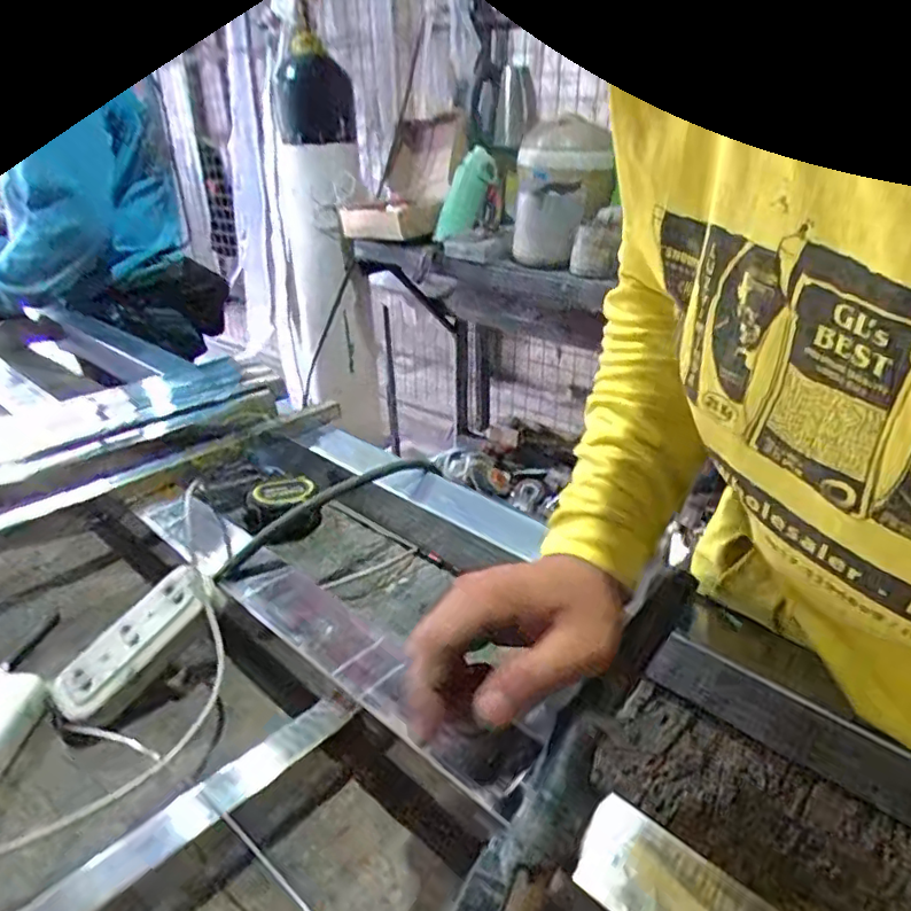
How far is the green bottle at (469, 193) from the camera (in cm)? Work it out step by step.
Endpoints: (482, 146), (442, 242)
Actual size ≈ 24.6 cm
Apparent size = √((482 - 442)² + (242 - 146)²) = 104 px
Focal length ≈ 660 px
Depth = focal length · actual size / apparent size = 660 · 24.6 / 104 = 156.1 cm
